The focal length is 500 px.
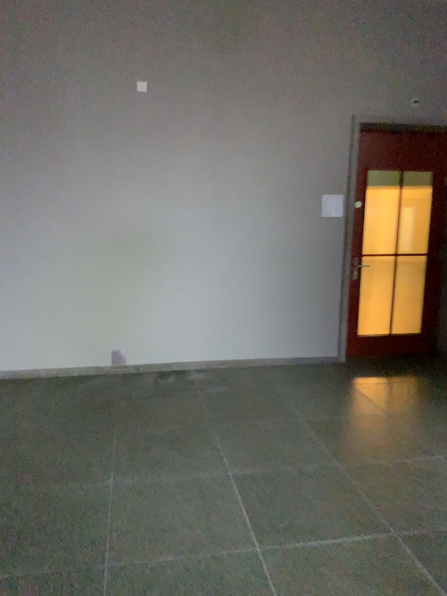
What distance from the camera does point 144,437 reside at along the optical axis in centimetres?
338

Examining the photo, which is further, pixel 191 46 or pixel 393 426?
pixel 191 46

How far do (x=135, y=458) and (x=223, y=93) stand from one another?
3240 millimetres

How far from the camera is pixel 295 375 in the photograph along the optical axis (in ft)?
15.5

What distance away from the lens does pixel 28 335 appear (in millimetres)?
4578

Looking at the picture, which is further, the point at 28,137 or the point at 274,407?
the point at 28,137

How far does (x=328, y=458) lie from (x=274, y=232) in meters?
2.36

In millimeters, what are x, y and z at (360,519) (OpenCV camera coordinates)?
(699, 1152, 2516)

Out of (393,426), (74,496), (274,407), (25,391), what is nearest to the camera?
(74,496)

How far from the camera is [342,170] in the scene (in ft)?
15.9

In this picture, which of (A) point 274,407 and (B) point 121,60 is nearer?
(A) point 274,407

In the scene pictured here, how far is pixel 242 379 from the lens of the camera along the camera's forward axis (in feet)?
15.1

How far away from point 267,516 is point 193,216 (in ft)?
9.46

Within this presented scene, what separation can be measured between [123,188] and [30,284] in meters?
1.21

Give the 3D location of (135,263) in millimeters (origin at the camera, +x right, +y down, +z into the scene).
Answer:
(-817, -265, 4645)

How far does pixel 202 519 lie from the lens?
2.50 m

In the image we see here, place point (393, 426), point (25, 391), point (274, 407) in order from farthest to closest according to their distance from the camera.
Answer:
1. point (25, 391)
2. point (274, 407)
3. point (393, 426)

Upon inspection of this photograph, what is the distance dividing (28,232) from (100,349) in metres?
1.25

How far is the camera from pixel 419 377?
15.4ft

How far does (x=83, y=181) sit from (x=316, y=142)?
221 centimetres

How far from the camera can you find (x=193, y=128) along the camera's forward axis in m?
4.54

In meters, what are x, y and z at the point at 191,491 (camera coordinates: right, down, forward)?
(-0.17, 1.10, 2.74)

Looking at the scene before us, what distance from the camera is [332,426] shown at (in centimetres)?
359
